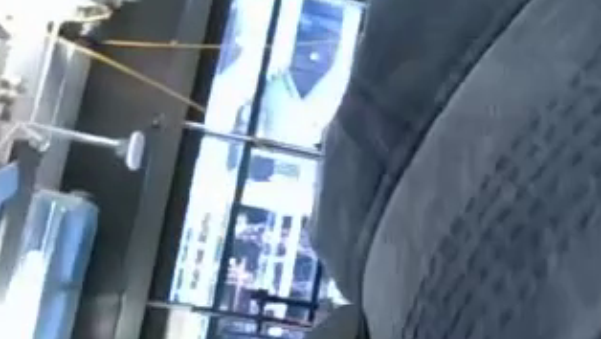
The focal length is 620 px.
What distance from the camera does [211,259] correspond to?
4407 millimetres

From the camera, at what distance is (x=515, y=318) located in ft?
0.242

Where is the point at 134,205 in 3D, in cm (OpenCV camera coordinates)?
(-107.6, 25.2, 433.0)

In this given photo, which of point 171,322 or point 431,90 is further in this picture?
point 171,322

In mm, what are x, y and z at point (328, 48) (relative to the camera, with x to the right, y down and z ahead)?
(218, -852, 4596)

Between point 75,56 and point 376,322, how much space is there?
15.051 feet

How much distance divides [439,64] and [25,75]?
3.781 metres

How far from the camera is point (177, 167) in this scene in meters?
4.473

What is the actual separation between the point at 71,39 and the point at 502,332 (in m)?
4.578

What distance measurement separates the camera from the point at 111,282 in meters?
4.237

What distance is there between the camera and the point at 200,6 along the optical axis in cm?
448.4

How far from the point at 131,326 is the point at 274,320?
3.077 ft

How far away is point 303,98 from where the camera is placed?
4.562m

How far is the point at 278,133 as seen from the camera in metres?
4.533

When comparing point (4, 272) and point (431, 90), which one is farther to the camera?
point (4, 272)

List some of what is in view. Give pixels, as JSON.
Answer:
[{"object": "brim", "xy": [600, 142]}]

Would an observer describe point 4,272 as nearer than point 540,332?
No

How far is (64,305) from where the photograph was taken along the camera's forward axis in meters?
3.988
